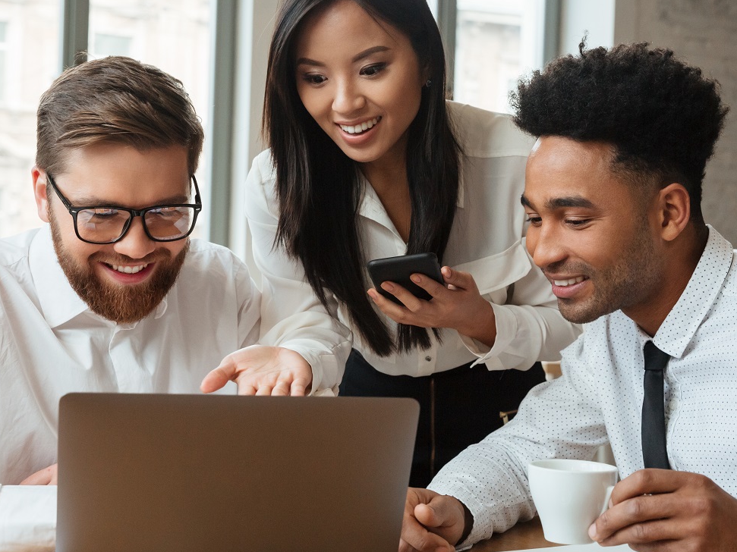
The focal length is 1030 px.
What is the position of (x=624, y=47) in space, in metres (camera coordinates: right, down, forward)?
(0.45, -0.40, 1.81)

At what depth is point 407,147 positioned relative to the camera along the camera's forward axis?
7.81 feet

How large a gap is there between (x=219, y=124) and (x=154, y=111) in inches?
96.3

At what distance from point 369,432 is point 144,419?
264 mm

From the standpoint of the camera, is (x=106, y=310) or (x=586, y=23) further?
(x=586, y=23)

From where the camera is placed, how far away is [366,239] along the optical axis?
238cm

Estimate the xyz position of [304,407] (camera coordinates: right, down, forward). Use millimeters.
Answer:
(-75, 155, 1208)

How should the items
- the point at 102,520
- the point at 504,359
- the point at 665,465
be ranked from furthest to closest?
the point at 504,359 > the point at 665,465 > the point at 102,520

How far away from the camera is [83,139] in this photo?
1.92m

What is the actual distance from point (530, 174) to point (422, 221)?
1.89 ft

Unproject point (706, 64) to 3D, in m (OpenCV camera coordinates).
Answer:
(1.69, -1.06, 5.14)

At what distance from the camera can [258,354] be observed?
1.73m

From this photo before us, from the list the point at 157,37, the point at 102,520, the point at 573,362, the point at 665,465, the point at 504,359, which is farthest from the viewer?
the point at 157,37

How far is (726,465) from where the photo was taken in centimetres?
155

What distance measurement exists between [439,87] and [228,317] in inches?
27.2

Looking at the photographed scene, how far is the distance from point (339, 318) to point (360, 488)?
112 cm

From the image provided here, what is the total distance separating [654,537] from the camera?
123 cm

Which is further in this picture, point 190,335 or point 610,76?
point 190,335

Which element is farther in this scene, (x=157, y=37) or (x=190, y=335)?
(x=157, y=37)

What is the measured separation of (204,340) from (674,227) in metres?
1.00

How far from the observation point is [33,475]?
1.71 meters

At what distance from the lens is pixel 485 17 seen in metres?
5.14

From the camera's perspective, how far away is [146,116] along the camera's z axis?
6.41 ft
